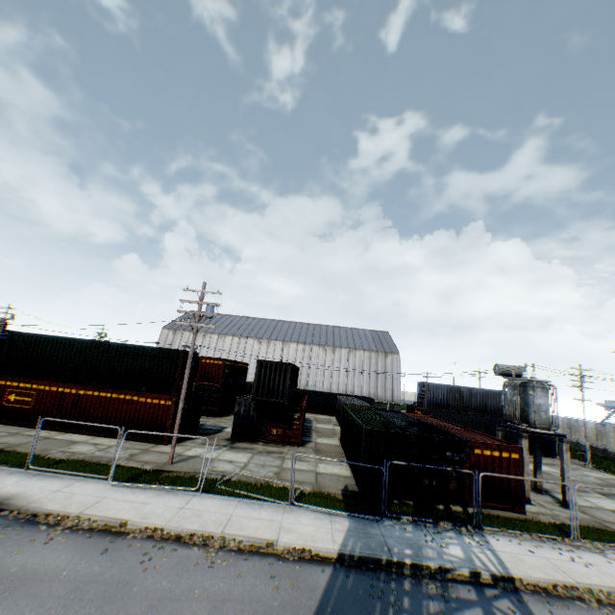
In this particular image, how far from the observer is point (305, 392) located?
44375mm

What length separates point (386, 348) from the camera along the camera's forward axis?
6212 centimetres

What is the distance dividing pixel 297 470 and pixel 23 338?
804 inches

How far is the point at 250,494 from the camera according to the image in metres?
13.3

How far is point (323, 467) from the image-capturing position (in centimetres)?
1848

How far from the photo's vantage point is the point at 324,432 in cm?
2992

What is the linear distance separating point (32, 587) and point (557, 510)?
21.3 metres

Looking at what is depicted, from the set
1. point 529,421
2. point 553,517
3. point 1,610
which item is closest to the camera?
point 1,610

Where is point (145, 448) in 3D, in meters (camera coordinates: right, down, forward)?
(-9.62, 8.36, 18.27)

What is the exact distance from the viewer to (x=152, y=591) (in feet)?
24.4

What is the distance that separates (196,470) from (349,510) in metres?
7.80

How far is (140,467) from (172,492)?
11.5ft

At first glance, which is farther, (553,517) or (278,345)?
(278,345)

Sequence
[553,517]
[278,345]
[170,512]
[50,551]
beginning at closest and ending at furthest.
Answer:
[50,551] < [170,512] < [553,517] < [278,345]

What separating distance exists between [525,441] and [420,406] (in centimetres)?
1899

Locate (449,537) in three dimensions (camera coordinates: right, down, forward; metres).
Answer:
(5.20, 8.45, 11.29)

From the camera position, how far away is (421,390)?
3556 cm

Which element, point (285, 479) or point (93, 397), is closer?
point (285, 479)

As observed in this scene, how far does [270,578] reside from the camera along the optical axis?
840cm

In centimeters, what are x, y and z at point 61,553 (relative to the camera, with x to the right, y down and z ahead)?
(-674, 674, 845)

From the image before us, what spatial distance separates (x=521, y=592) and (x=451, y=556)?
1903 millimetres

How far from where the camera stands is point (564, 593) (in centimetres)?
920

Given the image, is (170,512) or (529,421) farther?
(529,421)
